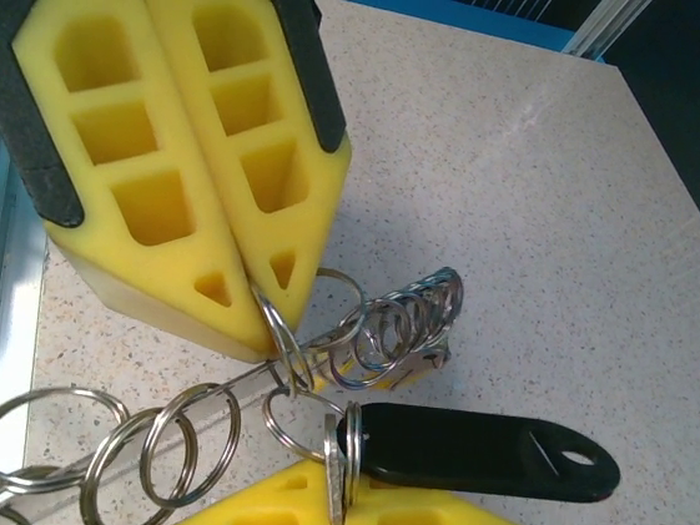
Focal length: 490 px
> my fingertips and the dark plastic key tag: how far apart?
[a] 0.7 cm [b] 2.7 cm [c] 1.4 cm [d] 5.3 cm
[b]
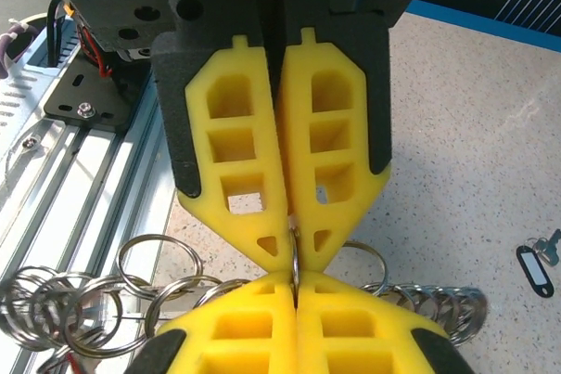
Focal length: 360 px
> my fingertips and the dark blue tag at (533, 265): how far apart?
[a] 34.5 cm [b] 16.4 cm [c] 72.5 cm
[a]
